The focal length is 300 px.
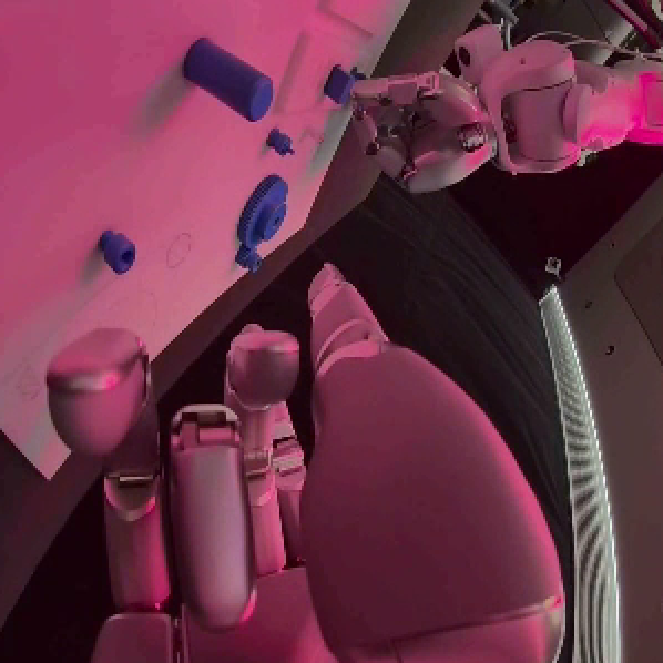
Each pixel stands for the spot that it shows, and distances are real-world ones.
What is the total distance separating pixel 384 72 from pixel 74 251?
0.38 metres

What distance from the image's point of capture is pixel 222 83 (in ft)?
0.33

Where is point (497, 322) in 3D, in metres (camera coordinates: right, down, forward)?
(1.016, -0.069, 1.673)

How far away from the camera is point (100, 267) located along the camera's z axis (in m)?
0.12

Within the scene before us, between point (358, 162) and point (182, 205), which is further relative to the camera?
point (358, 162)

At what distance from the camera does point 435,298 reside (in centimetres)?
142.6

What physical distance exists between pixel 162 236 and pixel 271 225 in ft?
0.41

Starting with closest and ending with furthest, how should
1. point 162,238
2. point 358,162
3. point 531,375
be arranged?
point 162,238, point 358,162, point 531,375

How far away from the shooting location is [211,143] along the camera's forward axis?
0.506 ft

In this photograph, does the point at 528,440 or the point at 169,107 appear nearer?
the point at 169,107

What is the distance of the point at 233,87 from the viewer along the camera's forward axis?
0.10 m

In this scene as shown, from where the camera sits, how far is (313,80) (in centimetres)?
20.6

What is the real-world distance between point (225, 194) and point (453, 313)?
1.43m

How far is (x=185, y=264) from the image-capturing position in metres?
0.21

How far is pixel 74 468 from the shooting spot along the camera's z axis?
18.9 centimetres

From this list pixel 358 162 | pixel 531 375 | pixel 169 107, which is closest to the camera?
pixel 169 107

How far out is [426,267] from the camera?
152.3 cm

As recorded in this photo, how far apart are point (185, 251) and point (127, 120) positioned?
108mm

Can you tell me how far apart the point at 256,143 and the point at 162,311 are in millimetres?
121

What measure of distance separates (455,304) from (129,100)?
5.199 ft

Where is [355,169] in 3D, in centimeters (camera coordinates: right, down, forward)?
(4.4, -24.3, 53.3)

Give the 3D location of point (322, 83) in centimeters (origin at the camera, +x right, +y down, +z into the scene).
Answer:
(-0.7, -16.5, 22.0)
